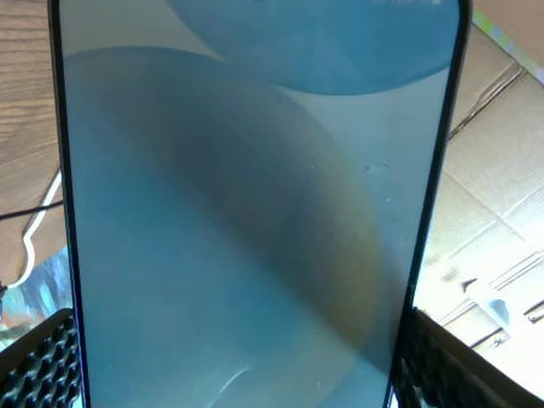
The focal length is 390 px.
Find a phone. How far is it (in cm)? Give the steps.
Position in the image: (255, 89)
Edges: (64, 191), (434, 191)
Span in pixels = 434 - 64 = 370 px
Real span ≈ 7.5 cm
Depth = focal length * real span / span in pixels = 390 * 7.5 / 370 = 7.9 cm
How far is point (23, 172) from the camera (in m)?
0.416
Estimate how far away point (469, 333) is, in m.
0.877
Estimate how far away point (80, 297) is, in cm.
8.7
